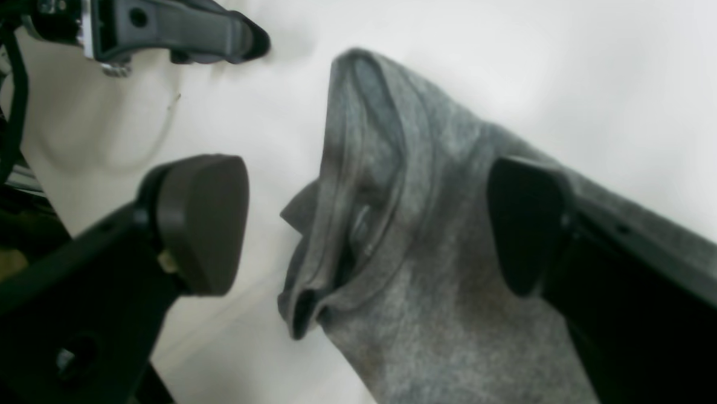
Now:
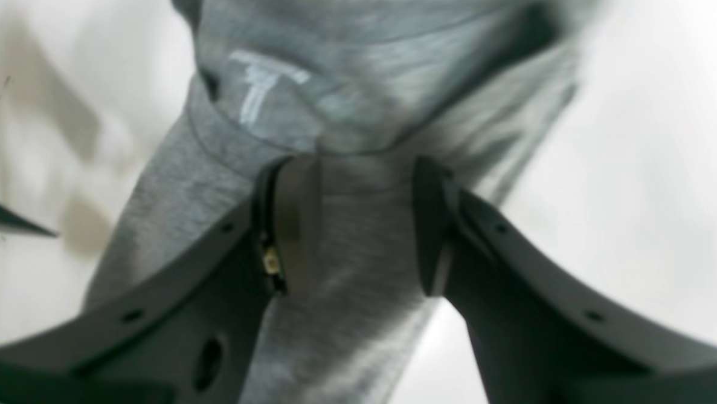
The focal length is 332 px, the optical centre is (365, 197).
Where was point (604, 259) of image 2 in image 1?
[612, 170]
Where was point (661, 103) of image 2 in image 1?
[633, 83]
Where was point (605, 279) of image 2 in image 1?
[614, 182]
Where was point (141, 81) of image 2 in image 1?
[293, 90]
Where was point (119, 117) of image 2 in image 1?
[275, 112]
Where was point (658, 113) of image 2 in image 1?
[633, 88]
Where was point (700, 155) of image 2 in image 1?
[661, 108]
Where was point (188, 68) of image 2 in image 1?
[328, 81]
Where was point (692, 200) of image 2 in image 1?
[660, 133]
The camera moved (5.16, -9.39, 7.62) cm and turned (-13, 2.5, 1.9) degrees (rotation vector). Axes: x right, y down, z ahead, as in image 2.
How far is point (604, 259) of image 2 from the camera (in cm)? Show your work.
Same point in image 1: (612, 170)
Lens distortion: small
Corrected for the turn = (612, 170) rotated by (13, -2.5, -1.9) degrees = (599, 85)
Shift in y = 85 - 259 = -174 px
Pixels from centre = 85 - 197 = -112 px
Depth = (focal length · move down - pixels from centre · move ahead) / shift = (332 · (-9.39) - (-112) · 7.62) / (-174) = (-3117.48 - (-853.44)) / (-174) = -2264.04 / (-174) = 13.0 cm
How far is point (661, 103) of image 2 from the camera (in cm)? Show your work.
Same point in image 1: (633, 83)
Lens distortion: small
Corrected for the turn = (633, 83) rotated by (13, -2.5, -1.9) degrees = (633, -14)
Shift in y = -14 - 103 = -117 px
Pixels from centre = -14 - 197 = -211 px
Depth = (focal length · move down - pixels from centre · move ahead) / shift = (332 · (-9.39) - (-211) · 7.62) / (-117) = (-3117.48 - (-1607.82)) / (-117) = -1509.66 / (-117) = 12.9 cm
